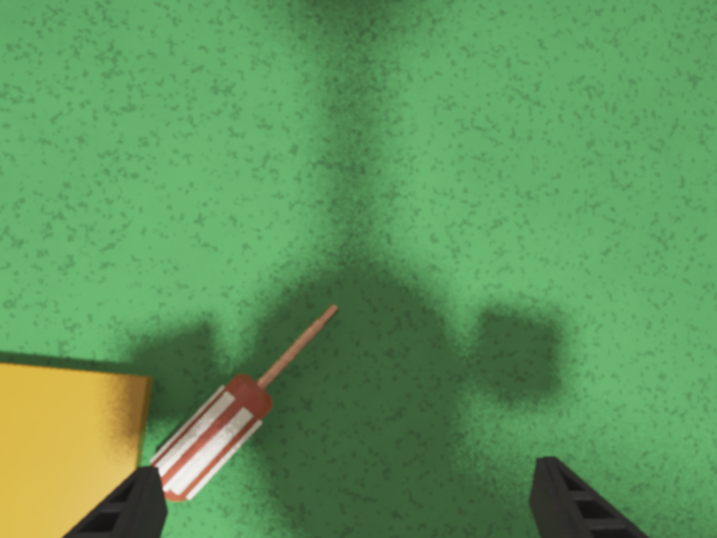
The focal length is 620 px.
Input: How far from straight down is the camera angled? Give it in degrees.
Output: 12 degrees.
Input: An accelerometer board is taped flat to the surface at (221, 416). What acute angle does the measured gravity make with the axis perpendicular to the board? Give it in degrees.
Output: 7 degrees.
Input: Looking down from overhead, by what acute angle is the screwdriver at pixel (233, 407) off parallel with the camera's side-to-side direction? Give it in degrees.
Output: 47 degrees.
